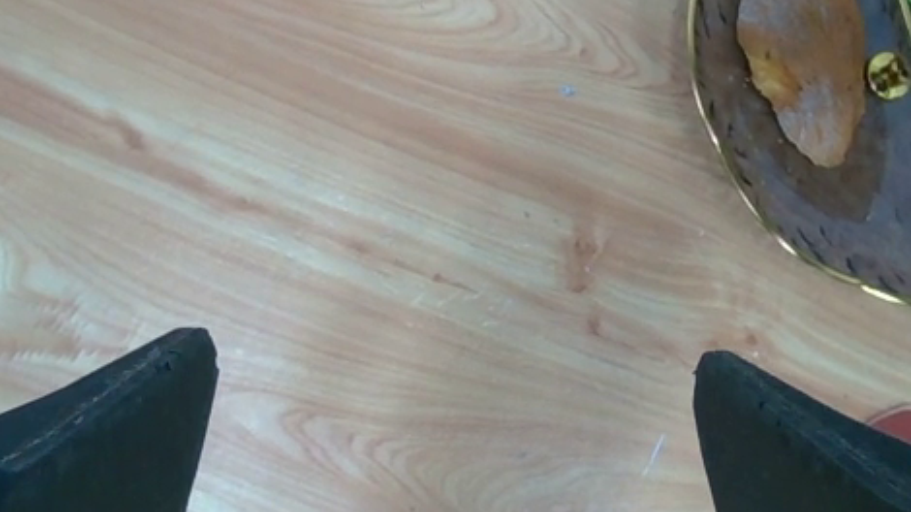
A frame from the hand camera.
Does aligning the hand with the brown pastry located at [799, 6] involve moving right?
Yep

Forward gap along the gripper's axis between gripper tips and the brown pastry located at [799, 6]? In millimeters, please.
264

